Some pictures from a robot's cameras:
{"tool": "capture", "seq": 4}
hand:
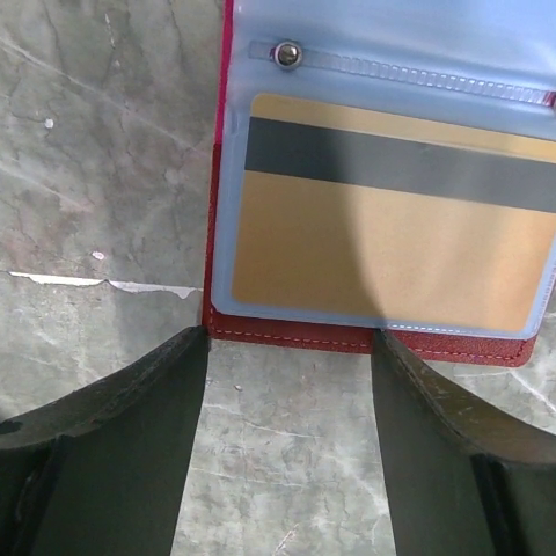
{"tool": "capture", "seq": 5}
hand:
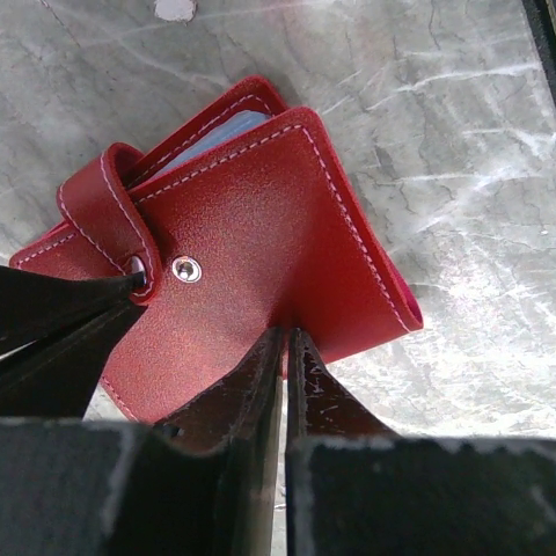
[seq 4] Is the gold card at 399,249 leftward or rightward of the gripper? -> Right
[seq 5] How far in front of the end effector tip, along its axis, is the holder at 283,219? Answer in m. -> Around 0.010 metres
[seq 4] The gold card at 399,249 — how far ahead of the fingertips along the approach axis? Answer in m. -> Around 0.011 metres
